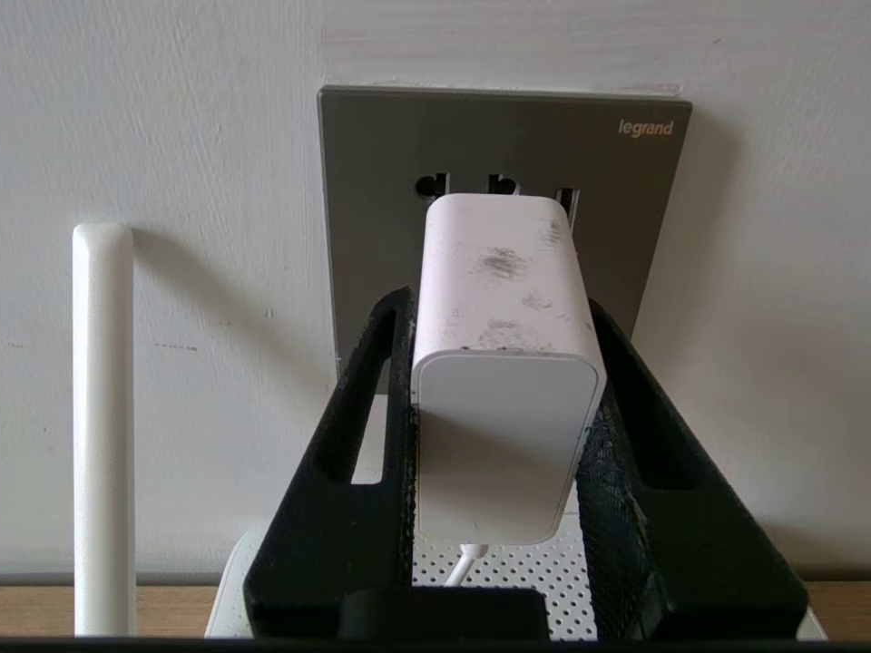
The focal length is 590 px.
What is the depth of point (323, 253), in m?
0.164
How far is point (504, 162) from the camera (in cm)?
14.3
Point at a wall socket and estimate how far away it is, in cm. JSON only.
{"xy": [364, 182], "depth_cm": 14.5}
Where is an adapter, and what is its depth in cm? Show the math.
Pixel: (504, 364)
Endpoints: (412, 382), (605, 382)
Apparent size = 605 - 412 = 193 px
Physical size ≈ 3.1 cm
Depth = focal length · physical size / apparent size = 590 · 3.1 / 193 = 9.5 cm
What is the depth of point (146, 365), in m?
0.184
